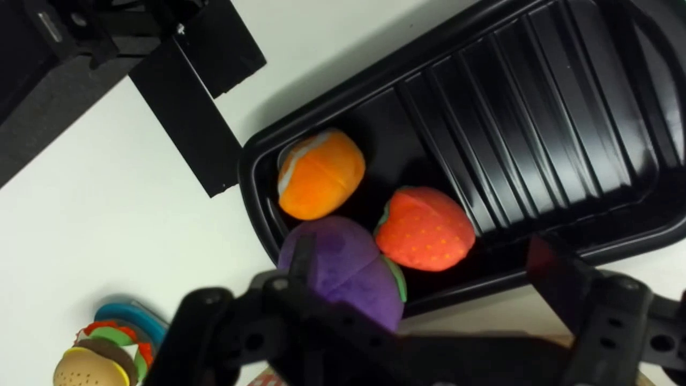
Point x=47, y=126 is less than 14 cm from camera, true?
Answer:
nope
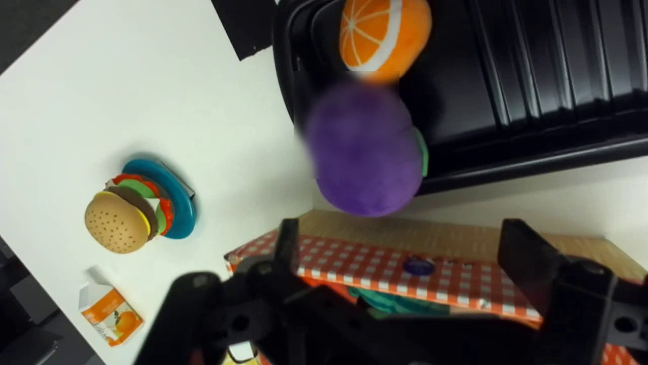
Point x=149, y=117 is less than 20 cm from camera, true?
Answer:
nope
